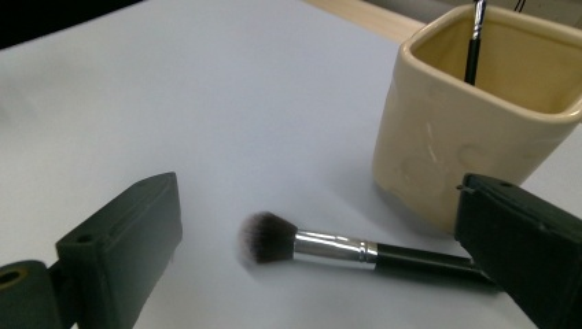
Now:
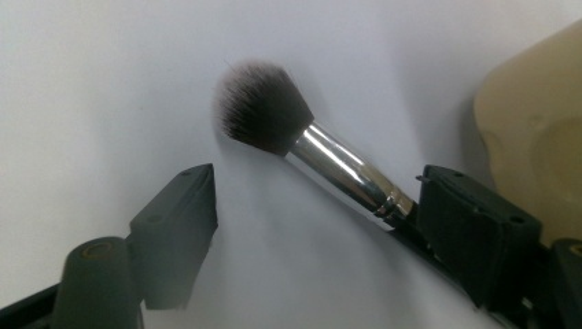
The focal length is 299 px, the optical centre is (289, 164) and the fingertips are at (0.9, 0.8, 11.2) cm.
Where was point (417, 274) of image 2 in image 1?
[411, 291]
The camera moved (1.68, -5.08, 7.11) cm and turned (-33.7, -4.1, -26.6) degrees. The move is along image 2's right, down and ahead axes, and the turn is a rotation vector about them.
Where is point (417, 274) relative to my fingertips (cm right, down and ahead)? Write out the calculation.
Match in image 1: (411, 291)
Lens distortion: small
Without the rotation = (411, 291) rotated by (33.7, 4.1, 26.6) degrees = (396, 157)
Shift in y = 157 − 274 = -117 px
Pixels from centre = 157 − 164 = -7 px
Depth = (focal length × move down − pixels from centre × move ahead) / shift = (299 × (-5.08) − (-7) × 7.11) / (-117) = (-1518.92 − (-49.77)) / (-117) = -1469.15 / (-117) = 12.6 cm
Right of the camera = (x − centre x) × depth / focal length = (417 − 289) × 12.6 / 299 = 5.4 cm
Down from the camera = (y − centre y) × depth / focal length = (274 − 164) × 12.6 / 299 = 4.6 cm
Offset = (right, down, depth) − fingertips = (5.4, 4.6, 12.6) − (0.9, 0.8, 11.2) = (4.5, 3.8, 1.4) cm
Would closing now pinch that exact spot? no
